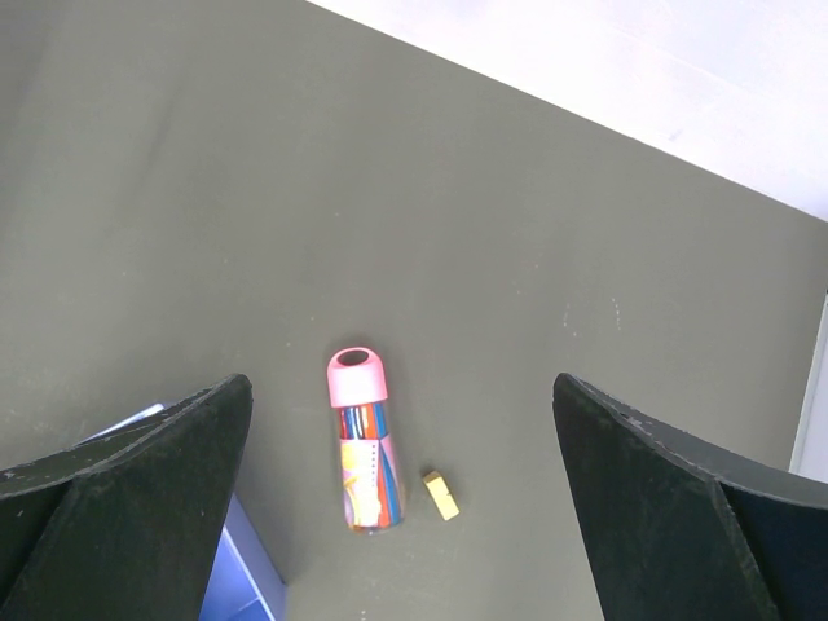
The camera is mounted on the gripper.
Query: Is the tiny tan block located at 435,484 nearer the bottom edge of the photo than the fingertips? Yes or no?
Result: Yes.
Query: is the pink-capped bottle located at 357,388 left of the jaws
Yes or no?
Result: yes
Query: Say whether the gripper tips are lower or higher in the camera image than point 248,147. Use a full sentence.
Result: In the camera image, the gripper tips appear lower than point 248,147.
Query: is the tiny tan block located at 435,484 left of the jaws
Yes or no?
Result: no
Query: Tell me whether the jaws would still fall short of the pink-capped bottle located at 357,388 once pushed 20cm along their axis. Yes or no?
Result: no
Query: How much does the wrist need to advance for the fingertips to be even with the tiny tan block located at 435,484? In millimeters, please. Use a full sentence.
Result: In the pointing direction, the distance still to close between the jaws and the tiny tan block located at 435,484 is 71mm.
